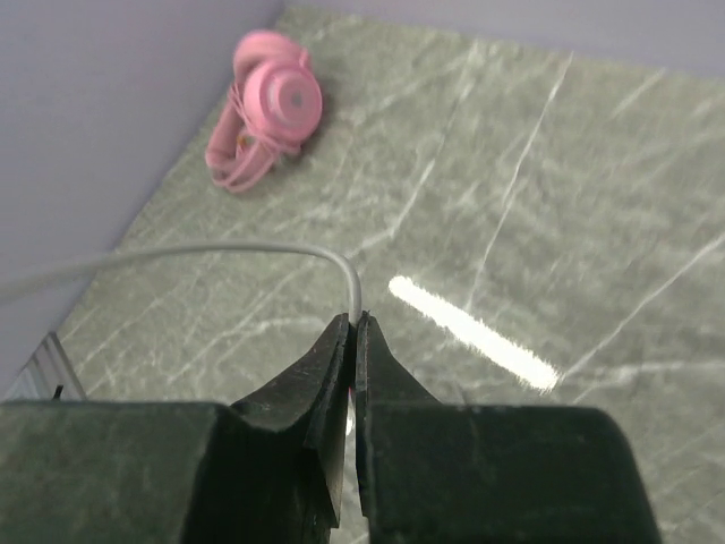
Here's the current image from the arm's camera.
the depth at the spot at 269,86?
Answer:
It's roughly 553 millimetres from the lens.
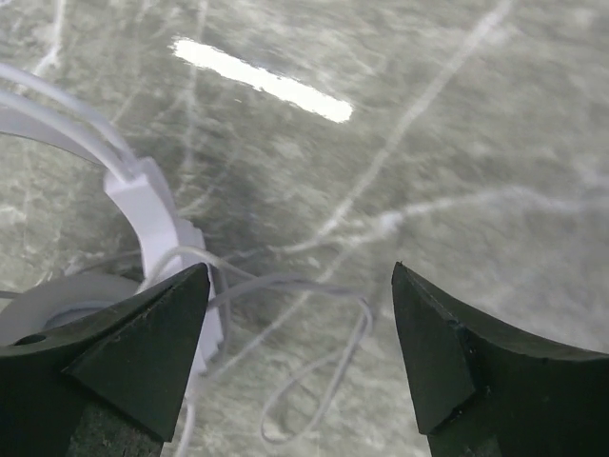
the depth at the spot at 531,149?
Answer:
It's roughly 205 millimetres from the lens.
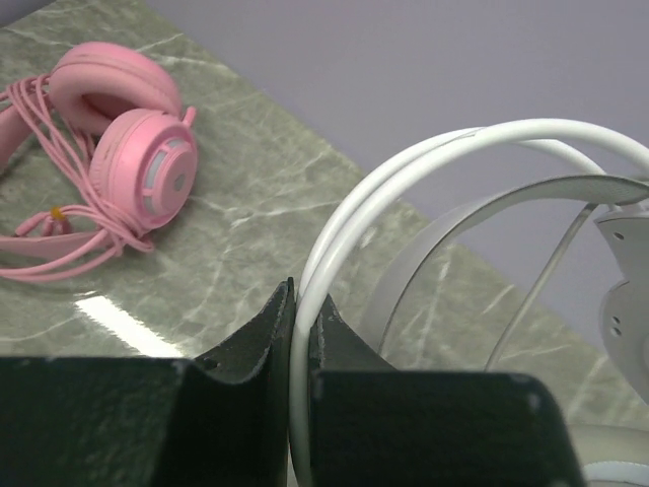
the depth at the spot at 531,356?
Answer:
It's roughly 464 millimetres from the lens.
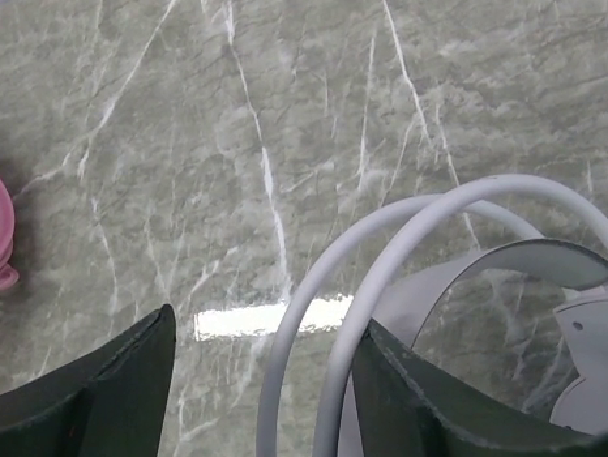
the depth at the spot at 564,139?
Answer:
It's roughly 285 millimetres from the lens.
